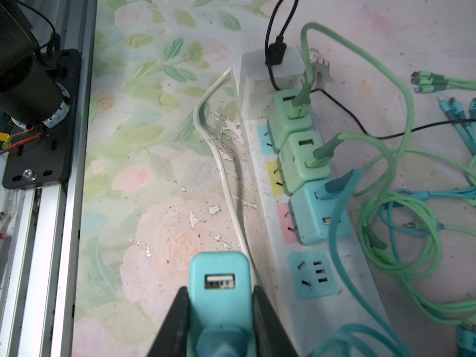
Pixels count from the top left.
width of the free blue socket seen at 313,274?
1.3 inches.
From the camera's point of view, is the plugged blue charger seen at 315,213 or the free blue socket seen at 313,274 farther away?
The free blue socket.
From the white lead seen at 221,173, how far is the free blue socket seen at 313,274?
5.1 inches.
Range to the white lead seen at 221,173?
9.8 inches.
